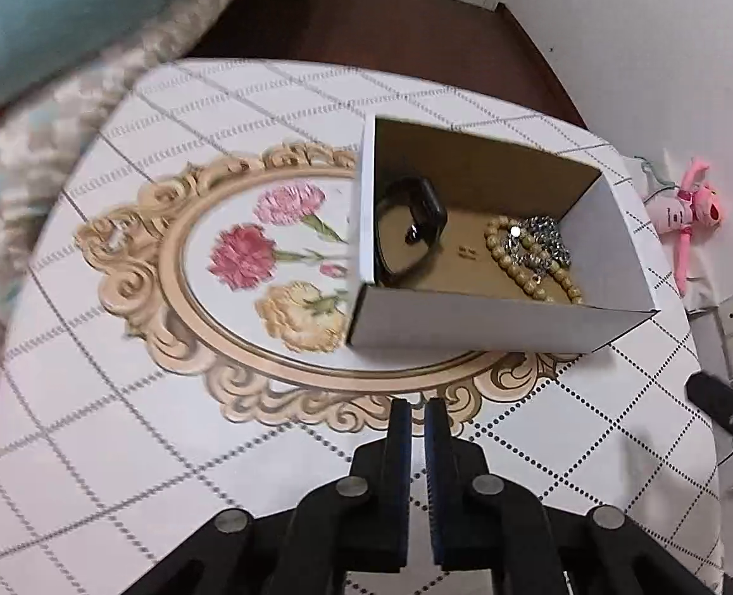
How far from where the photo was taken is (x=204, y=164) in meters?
0.27

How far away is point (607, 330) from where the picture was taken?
8.02 inches

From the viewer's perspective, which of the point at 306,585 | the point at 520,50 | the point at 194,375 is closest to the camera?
the point at 306,585

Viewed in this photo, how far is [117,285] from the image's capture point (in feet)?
0.69

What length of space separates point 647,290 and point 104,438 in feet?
1.07

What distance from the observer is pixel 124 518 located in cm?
15.2

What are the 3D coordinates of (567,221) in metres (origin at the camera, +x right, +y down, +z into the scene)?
(0.159, -0.062, 0.278)

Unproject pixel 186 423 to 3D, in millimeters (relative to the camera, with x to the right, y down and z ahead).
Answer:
(-98, 65, 184)

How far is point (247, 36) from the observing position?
113.0 cm

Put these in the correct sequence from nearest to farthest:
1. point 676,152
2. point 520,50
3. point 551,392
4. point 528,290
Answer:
point 551,392
point 528,290
point 676,152
point 520,50

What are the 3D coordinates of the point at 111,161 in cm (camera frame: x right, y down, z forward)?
(-21.2, -11.0, 25.4)

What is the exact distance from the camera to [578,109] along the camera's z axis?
1123 millimetres

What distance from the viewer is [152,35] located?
0.35 metres

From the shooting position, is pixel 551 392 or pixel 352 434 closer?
pixel 352 434

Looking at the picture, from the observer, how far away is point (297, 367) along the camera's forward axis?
20.9 centimetres

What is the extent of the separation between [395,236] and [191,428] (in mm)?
174

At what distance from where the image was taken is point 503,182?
0.836ft

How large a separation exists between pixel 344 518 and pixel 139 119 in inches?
14.04

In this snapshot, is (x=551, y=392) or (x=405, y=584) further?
(x=551, y=392)

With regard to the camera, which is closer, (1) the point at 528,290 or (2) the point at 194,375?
(2) the point at 194,375

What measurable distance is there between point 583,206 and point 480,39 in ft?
5.41

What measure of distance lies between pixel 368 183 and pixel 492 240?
0.390 ft

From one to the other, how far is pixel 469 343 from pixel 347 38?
55.26 inches
